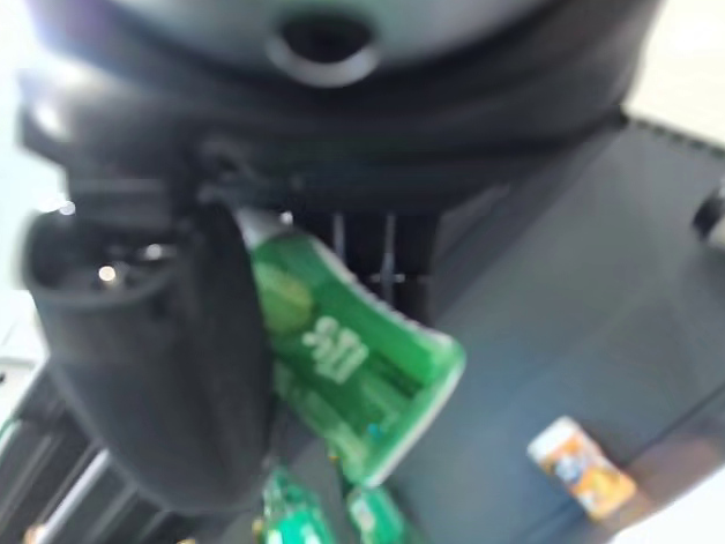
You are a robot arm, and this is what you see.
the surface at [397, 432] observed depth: 75 millimetres
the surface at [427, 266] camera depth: 127 millimetres
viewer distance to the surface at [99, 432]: 55 millimetres
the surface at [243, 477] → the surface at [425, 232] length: 88 millimetres
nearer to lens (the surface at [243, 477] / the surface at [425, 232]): the surface at [243, 477]
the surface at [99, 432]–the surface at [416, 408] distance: 57 millimetres
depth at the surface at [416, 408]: 74 millimetres
